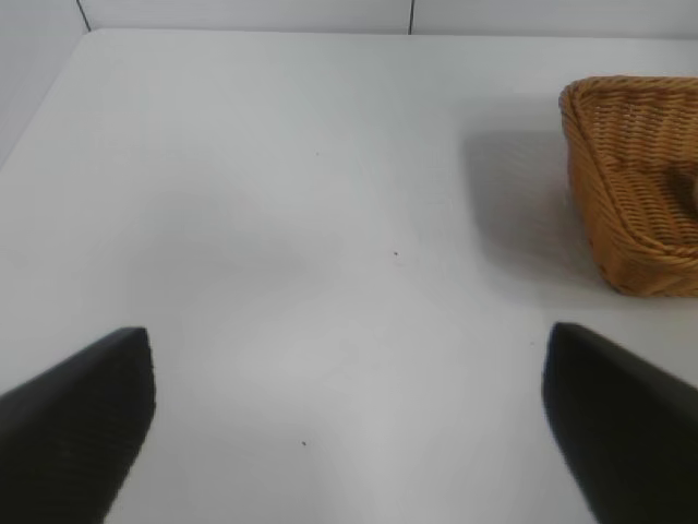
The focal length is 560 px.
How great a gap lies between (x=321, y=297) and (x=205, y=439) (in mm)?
132

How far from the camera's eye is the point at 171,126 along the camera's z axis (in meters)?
0.560

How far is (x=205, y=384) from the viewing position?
0.387 m

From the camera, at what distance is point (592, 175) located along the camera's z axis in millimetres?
423

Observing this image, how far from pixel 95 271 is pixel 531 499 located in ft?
1.161

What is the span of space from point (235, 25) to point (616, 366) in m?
0.675

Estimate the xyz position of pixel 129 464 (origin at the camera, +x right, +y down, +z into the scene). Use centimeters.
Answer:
(-4.5, 4.3, 11.3)

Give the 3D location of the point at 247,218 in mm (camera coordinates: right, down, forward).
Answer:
(-94, -25, 485)

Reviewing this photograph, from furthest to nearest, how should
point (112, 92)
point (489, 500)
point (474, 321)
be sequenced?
point (112, 92), point (474, 321), point (489, 500)

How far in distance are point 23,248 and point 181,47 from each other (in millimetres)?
307

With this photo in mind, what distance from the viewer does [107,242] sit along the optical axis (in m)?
0.464

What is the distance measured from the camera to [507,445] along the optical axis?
365 mm

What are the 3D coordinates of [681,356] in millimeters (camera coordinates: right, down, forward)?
(234, 78, 409)

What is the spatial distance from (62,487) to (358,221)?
0.407 meters

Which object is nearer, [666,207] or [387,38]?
[666,207]

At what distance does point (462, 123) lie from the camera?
1.895ft

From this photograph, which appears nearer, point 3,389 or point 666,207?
point 3,389

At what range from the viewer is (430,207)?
0.501 metres

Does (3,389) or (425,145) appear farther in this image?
(425,145)

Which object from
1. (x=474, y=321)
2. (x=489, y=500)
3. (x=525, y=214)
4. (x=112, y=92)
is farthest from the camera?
(x=112, y=92)

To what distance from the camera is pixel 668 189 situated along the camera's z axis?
1.658 feet

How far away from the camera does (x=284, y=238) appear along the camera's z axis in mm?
473

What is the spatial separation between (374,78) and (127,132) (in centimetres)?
26.4
